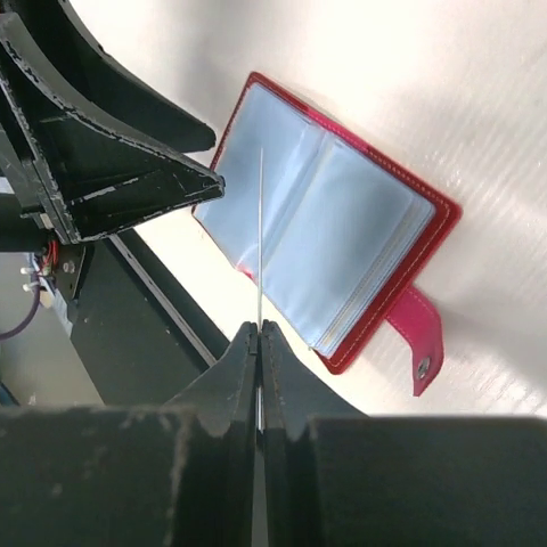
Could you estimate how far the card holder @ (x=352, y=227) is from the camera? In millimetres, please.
approximately 219 millimetres

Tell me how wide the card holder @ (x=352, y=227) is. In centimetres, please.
approximately 9.4 centimetres

